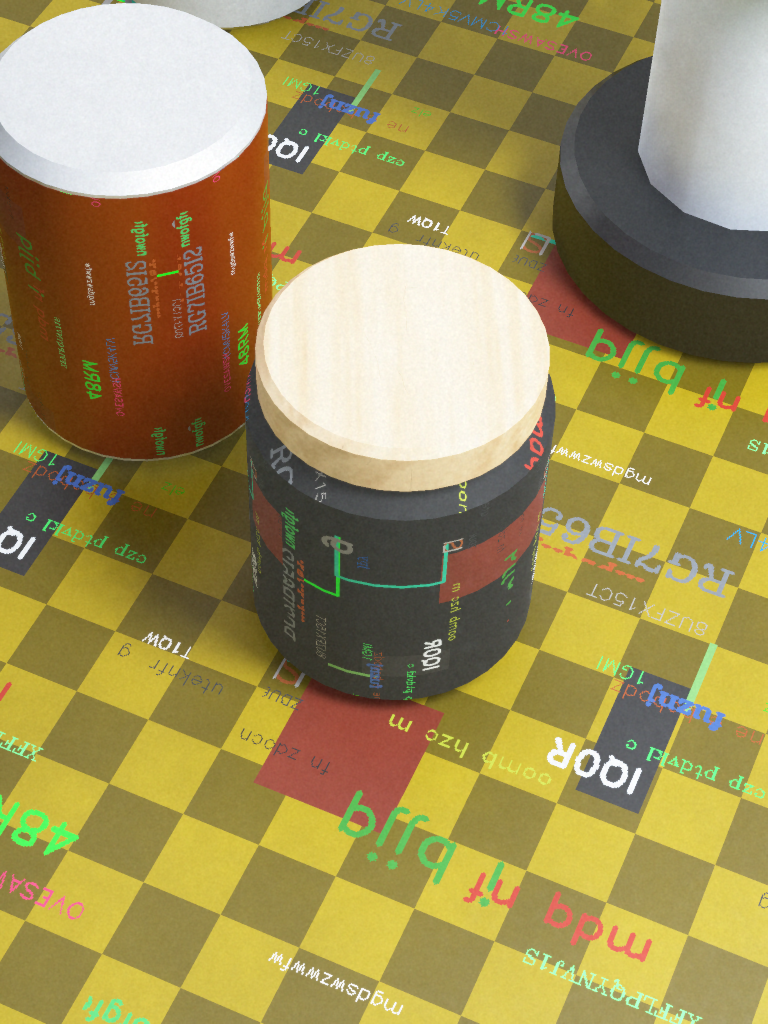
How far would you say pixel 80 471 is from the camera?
590mm

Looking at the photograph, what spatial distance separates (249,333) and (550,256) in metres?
0.122

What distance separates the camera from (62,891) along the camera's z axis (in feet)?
1.665

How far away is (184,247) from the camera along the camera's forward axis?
527 mm

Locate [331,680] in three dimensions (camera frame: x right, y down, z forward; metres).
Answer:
(-0.014, 0.044, 0.537)

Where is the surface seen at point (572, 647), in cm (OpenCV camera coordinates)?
(5.1, 3.6, 55.6)

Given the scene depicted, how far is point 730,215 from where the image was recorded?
0.604 metres

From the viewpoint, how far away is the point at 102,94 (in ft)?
1.724

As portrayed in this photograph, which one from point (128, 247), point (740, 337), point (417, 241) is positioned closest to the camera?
point (128, 247)

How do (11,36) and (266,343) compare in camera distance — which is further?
(11,36)

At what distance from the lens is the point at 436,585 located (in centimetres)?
50.0

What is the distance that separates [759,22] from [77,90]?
0.182m

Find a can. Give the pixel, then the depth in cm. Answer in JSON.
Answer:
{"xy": [135, 226], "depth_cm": 51.7}

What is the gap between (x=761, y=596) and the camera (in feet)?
1.865

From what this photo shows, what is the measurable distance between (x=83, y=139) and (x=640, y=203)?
0.181m

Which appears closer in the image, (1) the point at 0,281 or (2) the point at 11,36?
(1) the point at 0,281

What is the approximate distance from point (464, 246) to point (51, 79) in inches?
6.58

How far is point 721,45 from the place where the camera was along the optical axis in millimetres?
563
